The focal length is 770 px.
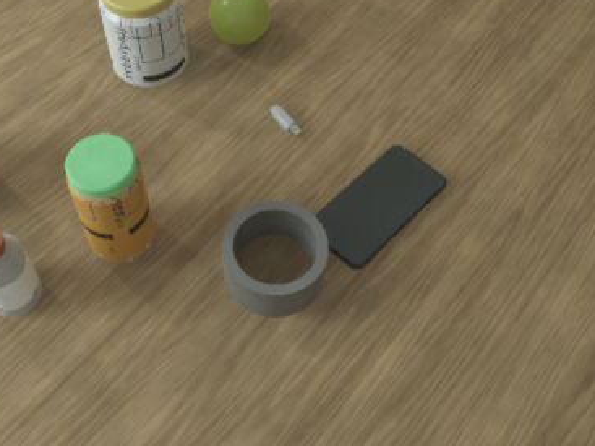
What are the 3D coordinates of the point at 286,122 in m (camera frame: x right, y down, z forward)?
(-0.012, -0.106, 0.812)

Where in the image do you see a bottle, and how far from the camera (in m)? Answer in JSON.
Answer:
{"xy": [2, 271], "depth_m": 0.640}

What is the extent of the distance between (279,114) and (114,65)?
19.5 centimetres

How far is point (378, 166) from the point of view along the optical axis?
793 millimetres

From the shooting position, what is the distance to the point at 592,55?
2.922ft

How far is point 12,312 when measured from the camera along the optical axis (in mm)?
693

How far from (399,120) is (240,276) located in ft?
0.888

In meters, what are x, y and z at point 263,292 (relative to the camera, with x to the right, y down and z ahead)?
(-0.030, 0.059, 0.673)

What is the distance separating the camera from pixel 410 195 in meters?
0.777

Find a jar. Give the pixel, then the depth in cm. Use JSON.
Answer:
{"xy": [143, 21], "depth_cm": 75.5}

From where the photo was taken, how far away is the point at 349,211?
764 millimetres

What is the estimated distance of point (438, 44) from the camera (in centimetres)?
89.1

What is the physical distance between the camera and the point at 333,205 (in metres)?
0.767

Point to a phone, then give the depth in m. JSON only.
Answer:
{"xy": [378, 205], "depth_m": 0.770}

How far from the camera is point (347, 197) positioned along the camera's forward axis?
77.3 cm

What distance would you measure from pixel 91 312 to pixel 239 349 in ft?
0.461
